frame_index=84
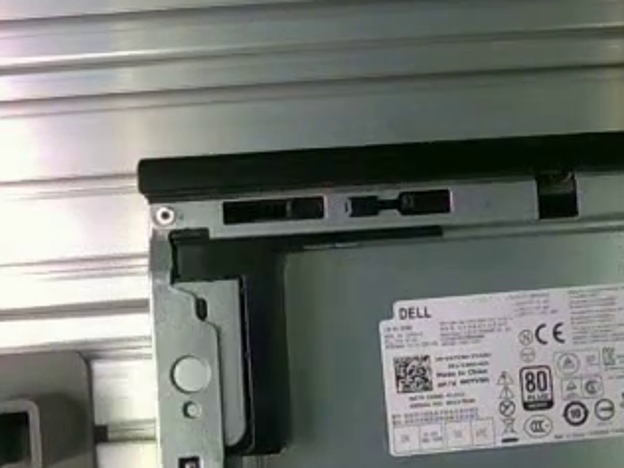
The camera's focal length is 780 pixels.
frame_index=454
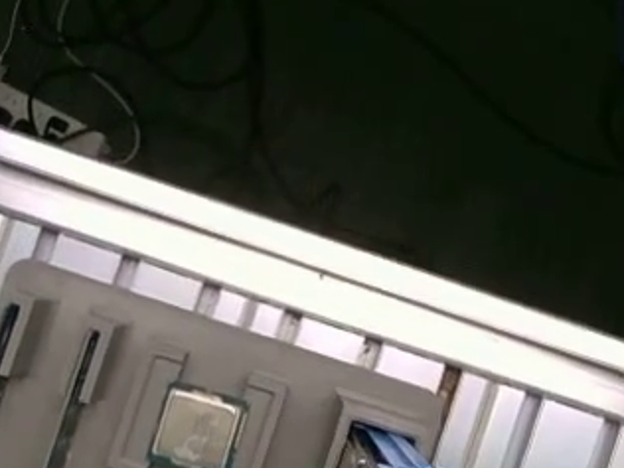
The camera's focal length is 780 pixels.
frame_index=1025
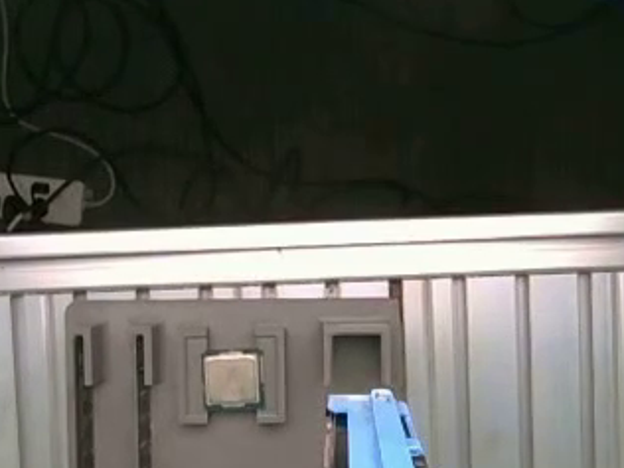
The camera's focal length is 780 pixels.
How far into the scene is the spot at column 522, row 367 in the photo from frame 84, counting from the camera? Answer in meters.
0.213
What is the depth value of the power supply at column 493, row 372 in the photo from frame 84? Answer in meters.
0.213
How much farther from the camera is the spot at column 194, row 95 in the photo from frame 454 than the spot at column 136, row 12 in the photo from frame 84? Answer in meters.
0.826
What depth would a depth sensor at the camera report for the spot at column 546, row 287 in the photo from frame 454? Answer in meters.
1.191
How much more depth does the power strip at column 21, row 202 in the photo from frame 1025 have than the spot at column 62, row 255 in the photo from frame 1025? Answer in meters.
0.832
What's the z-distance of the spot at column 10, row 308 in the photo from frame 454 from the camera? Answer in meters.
0.332
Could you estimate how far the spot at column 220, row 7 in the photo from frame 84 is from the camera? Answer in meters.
0.391
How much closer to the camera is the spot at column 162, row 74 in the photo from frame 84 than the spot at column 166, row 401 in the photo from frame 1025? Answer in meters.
0.091
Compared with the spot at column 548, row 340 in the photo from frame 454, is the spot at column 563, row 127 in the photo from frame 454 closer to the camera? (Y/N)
N
